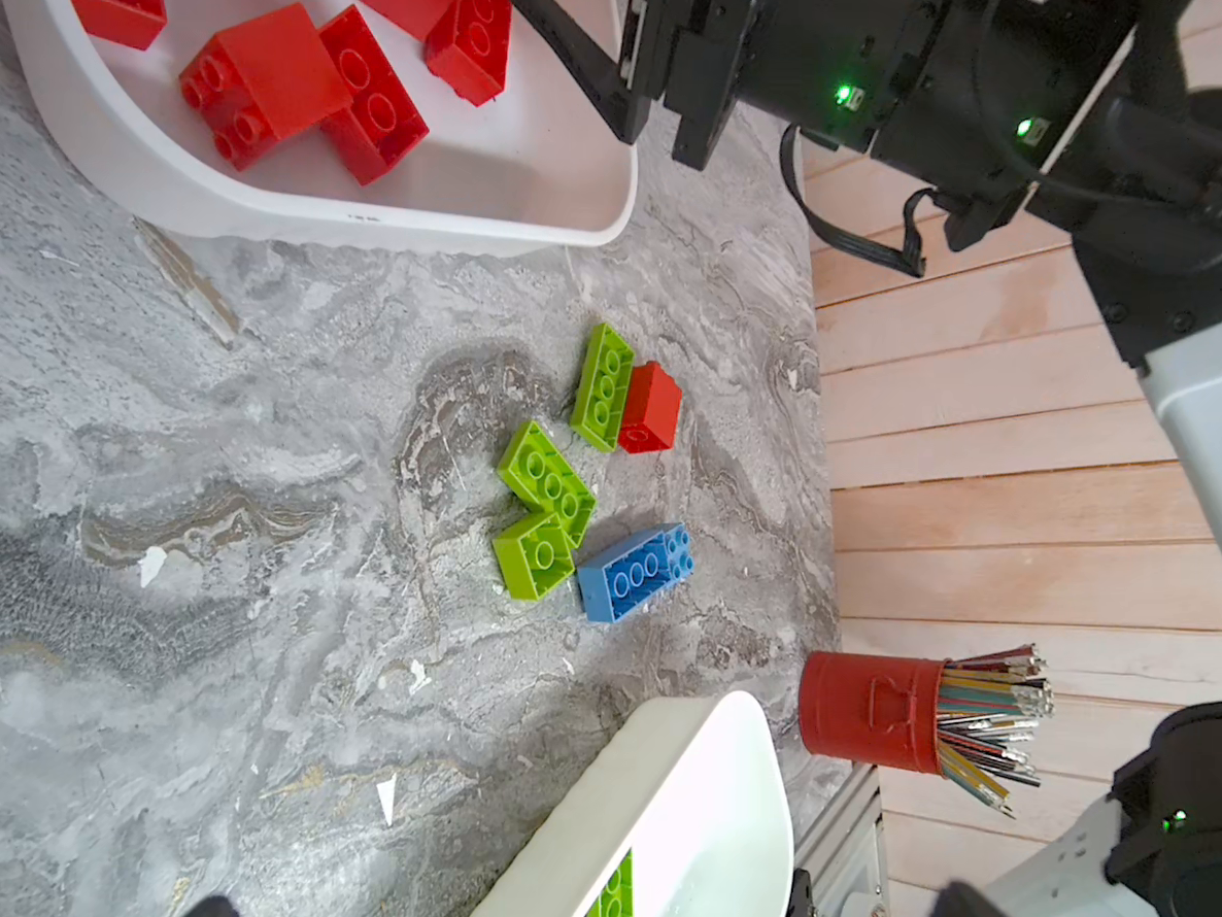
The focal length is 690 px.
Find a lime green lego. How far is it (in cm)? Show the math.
Location: (607, 361)
Edges: (592, 443), (614, 332)
Apparent span = √((614 − 592)² + (443 − 332)²) = 113 px
Physical span ≈ 6.6 cm
Depth = focal length × physical span / apparent span = 690 × 6.6 / 113 = 40.3 cm
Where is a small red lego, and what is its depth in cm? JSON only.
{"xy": [373, 133], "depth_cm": 27.8}
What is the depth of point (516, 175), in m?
0.363
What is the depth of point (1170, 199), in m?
0.208
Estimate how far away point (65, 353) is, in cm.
21.5
